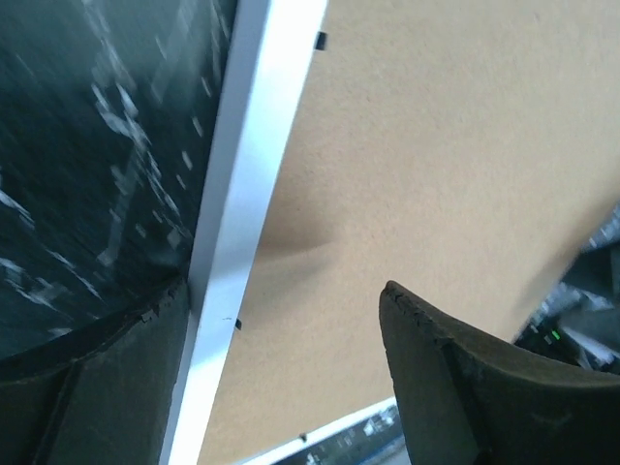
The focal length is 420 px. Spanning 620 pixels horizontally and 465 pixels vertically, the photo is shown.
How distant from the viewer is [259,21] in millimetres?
101

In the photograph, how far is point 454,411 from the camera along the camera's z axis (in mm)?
83

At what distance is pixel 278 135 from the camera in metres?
0.120

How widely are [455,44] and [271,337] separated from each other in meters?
0.137

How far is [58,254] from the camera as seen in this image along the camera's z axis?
11.3 centimetres

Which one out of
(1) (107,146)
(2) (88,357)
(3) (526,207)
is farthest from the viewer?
(3) (526,207)

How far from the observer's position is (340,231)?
17.1 cm

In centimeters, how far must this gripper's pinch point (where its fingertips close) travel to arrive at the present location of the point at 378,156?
5.9

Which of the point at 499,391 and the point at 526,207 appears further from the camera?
the point at 526,207

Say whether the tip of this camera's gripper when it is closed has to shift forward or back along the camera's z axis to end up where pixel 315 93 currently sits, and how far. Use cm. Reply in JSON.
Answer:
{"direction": "back", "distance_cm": 2.3}

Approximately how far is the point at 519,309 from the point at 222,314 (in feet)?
1.070

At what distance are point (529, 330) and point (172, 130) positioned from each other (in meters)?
0.517

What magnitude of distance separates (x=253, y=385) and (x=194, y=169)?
12.2cm

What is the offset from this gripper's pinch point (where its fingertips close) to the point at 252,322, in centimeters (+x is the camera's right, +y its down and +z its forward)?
(-1.5, 1.8, 2.3)

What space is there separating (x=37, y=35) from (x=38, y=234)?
50 mm

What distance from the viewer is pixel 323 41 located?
11.7 centimetres

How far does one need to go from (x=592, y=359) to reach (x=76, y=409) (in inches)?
24.08

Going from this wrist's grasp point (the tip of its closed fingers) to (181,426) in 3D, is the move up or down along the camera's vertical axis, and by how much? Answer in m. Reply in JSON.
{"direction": "down", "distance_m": 0.063}

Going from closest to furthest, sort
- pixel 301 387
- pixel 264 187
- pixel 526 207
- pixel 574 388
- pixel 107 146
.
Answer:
pixel 574 388
pixel 107 146
pixel 264 187
pixel 301 387
pixel 526 207

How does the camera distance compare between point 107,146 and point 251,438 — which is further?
point 251,438

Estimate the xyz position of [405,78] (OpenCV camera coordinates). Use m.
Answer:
(0.032, -0.052, 0.144)

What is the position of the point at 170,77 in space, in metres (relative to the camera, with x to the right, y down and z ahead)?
(-0.035, -0.039, 0.103)

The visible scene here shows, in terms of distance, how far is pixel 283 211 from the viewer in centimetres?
14.6

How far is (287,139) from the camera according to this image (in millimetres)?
129

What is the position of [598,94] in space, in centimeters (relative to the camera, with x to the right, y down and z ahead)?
(15.5, -7.4, 23.0)

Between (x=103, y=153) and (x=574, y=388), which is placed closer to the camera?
(x=574, y=388)

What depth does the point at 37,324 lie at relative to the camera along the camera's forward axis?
4.80 inches
